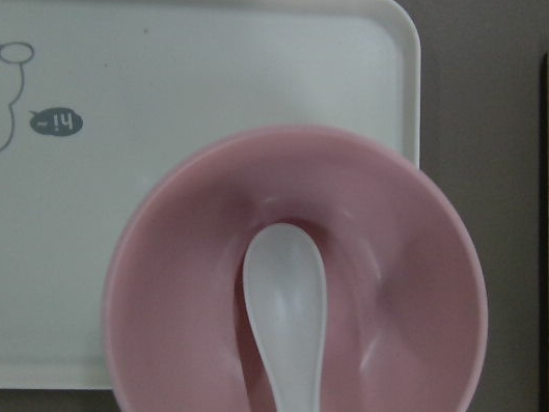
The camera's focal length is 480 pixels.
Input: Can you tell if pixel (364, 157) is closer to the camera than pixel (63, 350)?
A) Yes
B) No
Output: A)
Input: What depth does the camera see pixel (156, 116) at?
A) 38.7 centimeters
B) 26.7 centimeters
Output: B)
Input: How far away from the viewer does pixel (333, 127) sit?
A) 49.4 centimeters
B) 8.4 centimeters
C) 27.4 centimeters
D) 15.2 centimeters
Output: C)
